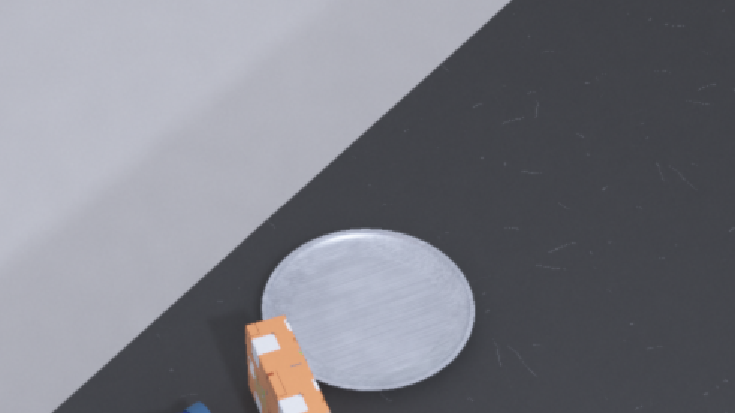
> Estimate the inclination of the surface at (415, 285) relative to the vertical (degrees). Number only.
90
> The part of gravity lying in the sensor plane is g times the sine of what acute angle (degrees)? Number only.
45
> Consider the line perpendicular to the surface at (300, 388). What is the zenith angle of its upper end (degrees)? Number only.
0
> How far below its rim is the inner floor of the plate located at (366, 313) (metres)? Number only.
0.011
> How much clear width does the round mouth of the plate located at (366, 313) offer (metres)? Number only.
0.175
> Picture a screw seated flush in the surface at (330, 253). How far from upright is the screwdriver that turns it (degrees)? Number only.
20
